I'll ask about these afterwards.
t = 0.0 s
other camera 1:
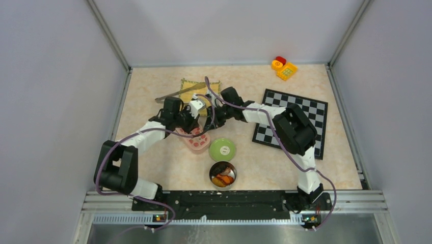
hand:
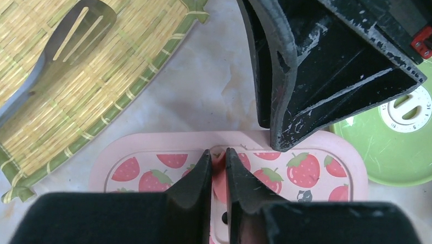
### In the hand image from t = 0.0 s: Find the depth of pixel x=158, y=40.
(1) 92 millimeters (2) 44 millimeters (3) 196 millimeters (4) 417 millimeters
3

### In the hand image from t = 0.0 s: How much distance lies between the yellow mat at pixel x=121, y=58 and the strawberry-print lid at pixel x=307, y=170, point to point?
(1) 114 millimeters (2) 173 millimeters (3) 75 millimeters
2

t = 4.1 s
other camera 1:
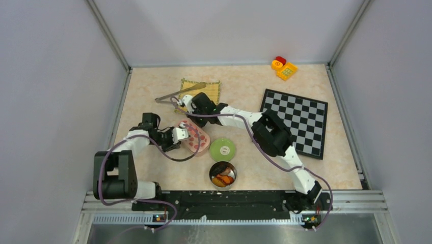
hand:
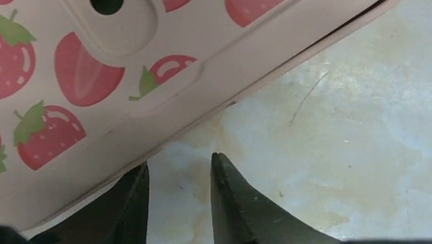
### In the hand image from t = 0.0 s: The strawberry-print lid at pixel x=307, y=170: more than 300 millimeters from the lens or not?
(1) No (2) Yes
1

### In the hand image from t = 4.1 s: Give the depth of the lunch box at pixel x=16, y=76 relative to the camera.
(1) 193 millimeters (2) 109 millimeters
2

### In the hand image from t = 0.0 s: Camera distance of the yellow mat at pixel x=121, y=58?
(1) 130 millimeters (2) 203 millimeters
2

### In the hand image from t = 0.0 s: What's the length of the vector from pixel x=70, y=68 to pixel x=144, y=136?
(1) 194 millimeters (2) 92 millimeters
2

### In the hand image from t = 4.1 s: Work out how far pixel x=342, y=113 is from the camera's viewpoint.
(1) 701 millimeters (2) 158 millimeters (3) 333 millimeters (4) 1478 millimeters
2

